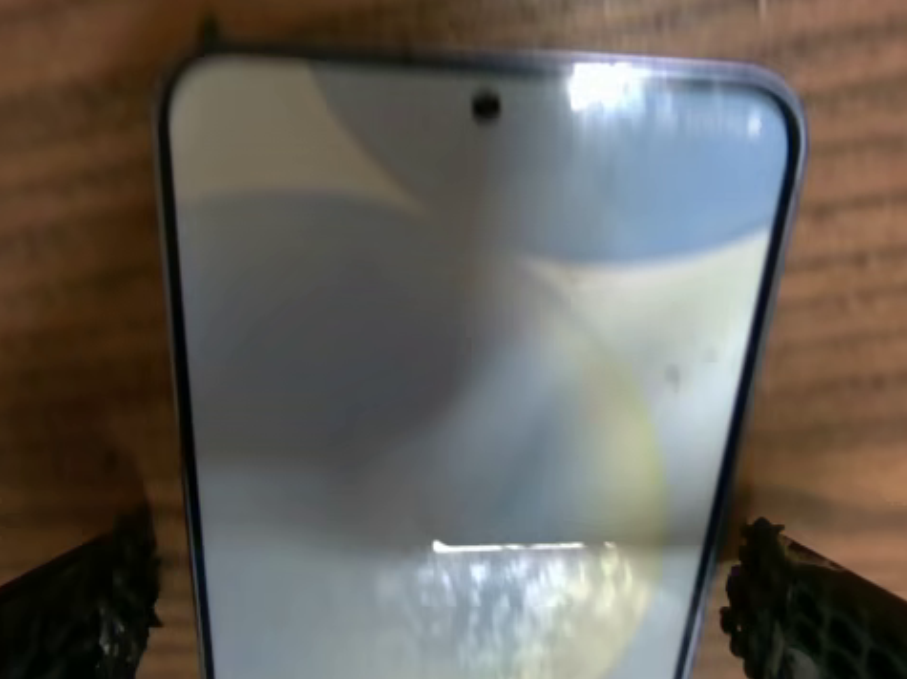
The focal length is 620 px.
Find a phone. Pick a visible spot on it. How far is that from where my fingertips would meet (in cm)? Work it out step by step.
Where the fingertips would meet: at (444, 559), depth ≈ 9.5 cm
Phone: at (476, 231), depth ≈ 7.7 cm
Ahead = object depth - fingertip depth = 7.7 - 9.5 = -1.8 cm
Right of the fingertips ≈ 0.4 cm
Down from the fingertips ≈ -4.7 cm
Distance = √(ahead² + right² + down²) = √((-1.8)² + 0.4² + (-4.7)²) = 5.0 cm
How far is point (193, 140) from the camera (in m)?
0.07
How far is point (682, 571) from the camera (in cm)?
9.4
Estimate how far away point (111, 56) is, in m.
0.07
